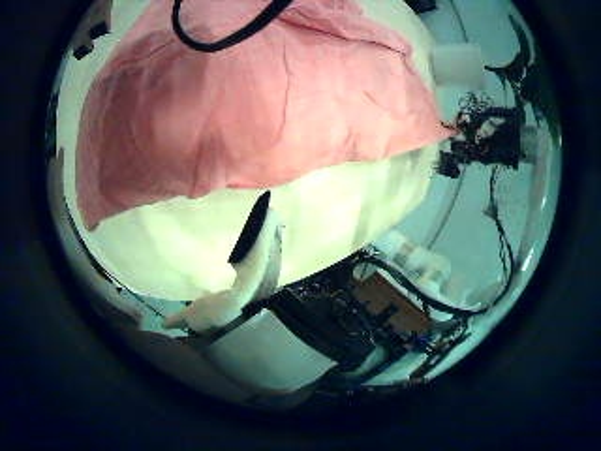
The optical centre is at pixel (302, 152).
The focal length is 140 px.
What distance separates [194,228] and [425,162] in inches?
26.96

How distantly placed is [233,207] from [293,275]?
0.231 metres

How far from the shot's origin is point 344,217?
0.265 metres

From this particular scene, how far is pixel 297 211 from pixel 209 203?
0.124 meters

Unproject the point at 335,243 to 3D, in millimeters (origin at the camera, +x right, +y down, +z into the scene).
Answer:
(73, 203, 278)

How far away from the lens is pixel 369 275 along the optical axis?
3.524 ft

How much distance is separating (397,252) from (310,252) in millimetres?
334

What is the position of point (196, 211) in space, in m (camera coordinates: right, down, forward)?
(-0.128, 0.072, 0.138)

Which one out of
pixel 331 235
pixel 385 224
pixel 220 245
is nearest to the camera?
pixel 220 245

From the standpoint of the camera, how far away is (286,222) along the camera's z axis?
200 mm

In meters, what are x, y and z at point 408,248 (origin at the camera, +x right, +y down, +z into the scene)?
(0.342, 0.313, 0.328)

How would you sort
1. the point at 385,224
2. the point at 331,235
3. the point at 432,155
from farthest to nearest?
the point at 432,155
the point at 385,224
the point at 331,235

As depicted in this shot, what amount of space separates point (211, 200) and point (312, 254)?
230 millimetres

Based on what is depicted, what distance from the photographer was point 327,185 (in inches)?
8.69

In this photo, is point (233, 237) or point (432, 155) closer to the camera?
point (233, 237)

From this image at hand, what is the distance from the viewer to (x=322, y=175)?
21.1cm

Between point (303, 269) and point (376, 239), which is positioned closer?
point (303, 269)

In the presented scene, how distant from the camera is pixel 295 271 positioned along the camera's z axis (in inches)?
9.76

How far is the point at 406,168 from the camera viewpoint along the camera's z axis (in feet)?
1.154

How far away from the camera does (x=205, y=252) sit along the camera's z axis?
15.1 cm

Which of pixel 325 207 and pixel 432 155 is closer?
pixel 325 207

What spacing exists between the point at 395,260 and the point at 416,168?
0.319m

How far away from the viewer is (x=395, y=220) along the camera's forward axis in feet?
1.385
